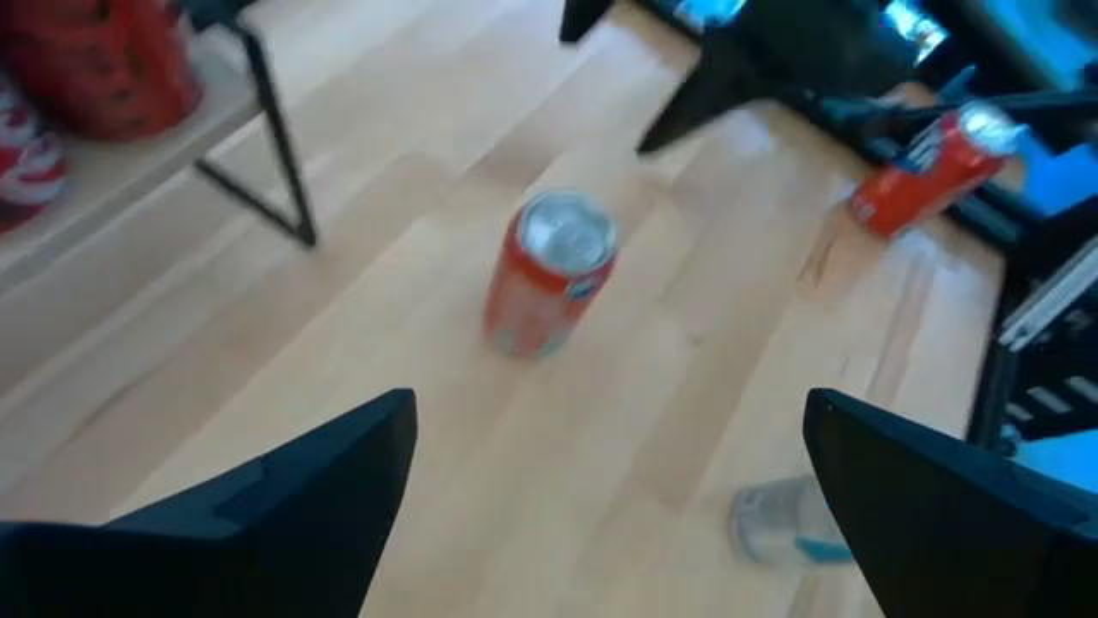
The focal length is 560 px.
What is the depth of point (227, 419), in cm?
33.8
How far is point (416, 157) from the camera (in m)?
0.45
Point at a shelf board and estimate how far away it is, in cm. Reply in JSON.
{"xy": [115, 170], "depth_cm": 23.0}
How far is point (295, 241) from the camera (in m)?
0.40
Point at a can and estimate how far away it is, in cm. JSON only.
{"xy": [558, 254], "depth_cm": 29.7}
